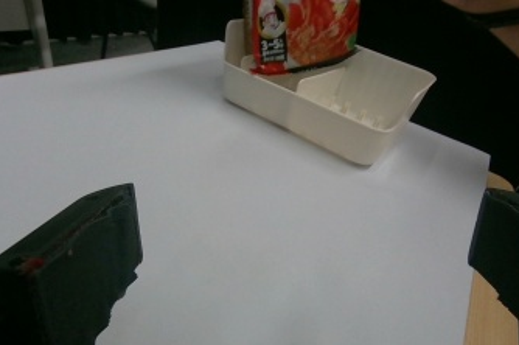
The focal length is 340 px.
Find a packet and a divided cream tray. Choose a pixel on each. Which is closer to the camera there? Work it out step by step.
Packet: pixel (302, 30), depth ≈ 38.5 cm
Divided cream tray: pixel (348, 100), depth ≈ 46.3 cm
Comparison: 38.5 < 46.3
Closer: packet
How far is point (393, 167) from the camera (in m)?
0.392
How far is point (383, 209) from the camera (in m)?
0.322
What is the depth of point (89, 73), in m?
0.413
